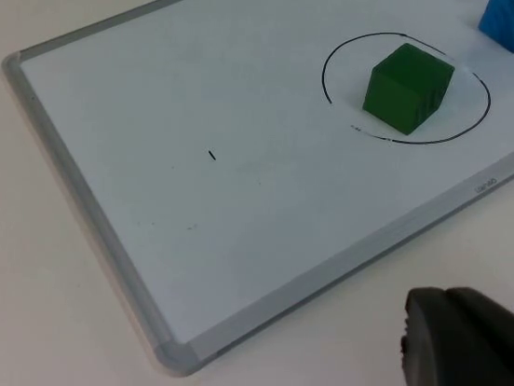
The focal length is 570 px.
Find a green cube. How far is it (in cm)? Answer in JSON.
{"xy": [409, 82], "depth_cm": 48.4}
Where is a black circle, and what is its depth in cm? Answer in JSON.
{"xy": [380, 34], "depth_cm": 60.3}
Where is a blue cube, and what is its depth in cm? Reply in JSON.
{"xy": [496, 24], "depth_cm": 57.7}
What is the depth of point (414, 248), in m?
0.440
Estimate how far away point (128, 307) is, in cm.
41.7
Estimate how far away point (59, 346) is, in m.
0.401
